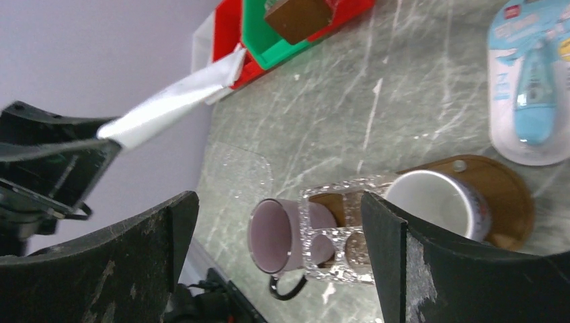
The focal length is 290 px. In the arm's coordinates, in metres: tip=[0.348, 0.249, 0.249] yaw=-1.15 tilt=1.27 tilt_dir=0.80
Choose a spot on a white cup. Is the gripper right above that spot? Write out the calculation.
White cup: at (434, 196)
Spot straight below the gripper: (443, 209)
Error right in the image ≈ 0.002 m
Error up in the image ≈ 0.010 m
Image right, in the arm's axes = (cos(yaw), sin(yaw)) = (cos(-1.15), sin(-1.15)) = (0.408, -0.913)
Image up, in the arm's axes = (-sin(yaw), cos(yaw)) = (0.913, 0.408)
Move = error right × image right + error up × image up = 0.002 × (0.408, -0.913) + 0.010 × (0.913, 0.408) = (0.010, 0.002) m
New position = tip + move = (0.348, 0.249) + (0.010, 0.002) = (0.358, 0.251) m
Distance to move = √(0.010² + 0.002²) = 0.010 m
Lined up (within 0.02 m)? 0.010 < 0.02, so yes
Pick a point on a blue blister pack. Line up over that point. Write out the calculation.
Blue blister pack: at (529, 29)
Spot straight below the gripper: (443, 209)
Error right in the image ≈ 0.079 m
Error up in the image ≈ 0.163 m
Image right, in the arm's axes = (cos(yaw), sin(yaw)) = (cos(-1.15), sin(-1.15)) = (0.408, -0.913)
Image up, in the arm's axes = (-sin(yaw), cos(yaw)) = (0.913, 0.408)
Move = error right × image right + error up × image up = 0.079 × (0.408, -0.913) + 0.163 × (0.913, 0.408) = (0.181, -0.006) m
New position = tip + move = (0.348, 0.249) + (0.181, -0.006) = (0.529, 0.243) m
Distance to move = √(0.181² + (-0.006)²) = 0.181 m
Lined up to begin with (within 0.02 m)? 0.181 ≥ 0.02, so no
